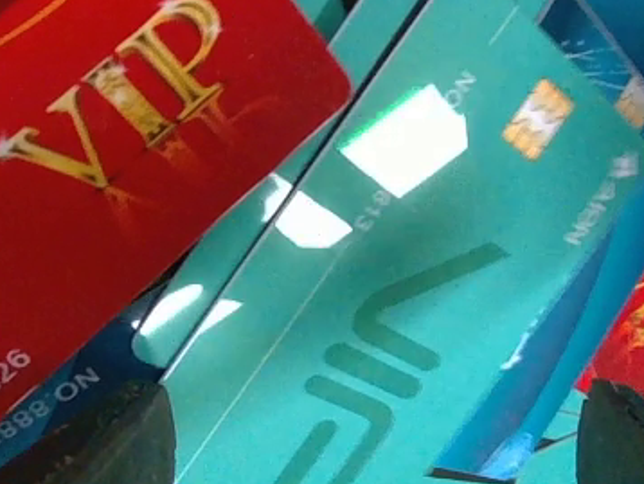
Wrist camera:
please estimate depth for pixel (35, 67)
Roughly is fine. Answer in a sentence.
From where the picture was taken, pixel (35, 67) is about 0.08 metres away.
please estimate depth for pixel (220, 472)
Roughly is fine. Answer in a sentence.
From where the picture was taken, pixel (220, 472) is about 0.11 metres away.
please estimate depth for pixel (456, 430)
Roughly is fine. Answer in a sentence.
From where the picture was taken, pixel (456, 430) is about 0.13 metres away.
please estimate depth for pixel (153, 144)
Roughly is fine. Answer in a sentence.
From where the picture was taken, pixel (153, 144) is about 0.09 metres away.
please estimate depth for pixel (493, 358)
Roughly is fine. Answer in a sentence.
From where the picture was taken, pixel (493, 358) is about 0.12 metres away.
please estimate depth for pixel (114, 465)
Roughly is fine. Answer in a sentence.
From where the picture was taken, pixel (114, 465) is about 0.08 metres away.
